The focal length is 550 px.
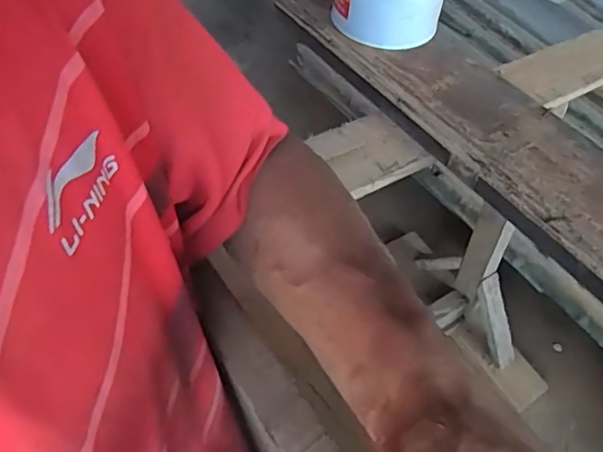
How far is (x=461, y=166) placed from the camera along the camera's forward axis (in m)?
0.681

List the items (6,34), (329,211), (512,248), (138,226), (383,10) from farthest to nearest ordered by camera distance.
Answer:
1. (512,248)
2. (383,10)
3. (329,211)
4. (138,226)
5. (6,34)

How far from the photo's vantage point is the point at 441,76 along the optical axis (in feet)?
2.549

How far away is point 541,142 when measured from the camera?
27.83 inches

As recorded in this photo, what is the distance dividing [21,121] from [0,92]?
0.011 metres

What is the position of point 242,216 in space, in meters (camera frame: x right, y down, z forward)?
(-0.035, -0.007, 0.342)

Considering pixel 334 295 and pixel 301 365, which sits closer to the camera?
pixel 334 295

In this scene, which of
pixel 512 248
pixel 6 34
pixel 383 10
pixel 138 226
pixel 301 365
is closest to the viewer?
pixel 6 34

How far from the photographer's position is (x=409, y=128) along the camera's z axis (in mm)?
737

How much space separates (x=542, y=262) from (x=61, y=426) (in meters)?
1.338

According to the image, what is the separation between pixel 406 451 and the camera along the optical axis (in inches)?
7.52

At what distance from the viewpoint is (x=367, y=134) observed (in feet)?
2.398

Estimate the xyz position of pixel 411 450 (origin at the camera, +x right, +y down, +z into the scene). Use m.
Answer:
(0.038, 0.075, 0.190)

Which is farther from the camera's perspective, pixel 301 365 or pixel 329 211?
pixel 301 365

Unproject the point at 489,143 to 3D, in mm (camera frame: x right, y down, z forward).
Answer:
(249, -109, 698)

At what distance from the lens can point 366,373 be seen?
9.53 inches

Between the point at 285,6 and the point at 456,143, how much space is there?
390 millimetres

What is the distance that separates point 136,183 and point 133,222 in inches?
0.66

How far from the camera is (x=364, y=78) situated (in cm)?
77.9

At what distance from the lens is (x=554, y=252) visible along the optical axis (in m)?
0.623

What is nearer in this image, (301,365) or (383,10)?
(301,365)

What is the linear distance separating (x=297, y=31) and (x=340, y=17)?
0.235ft

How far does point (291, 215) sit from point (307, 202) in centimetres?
1.2
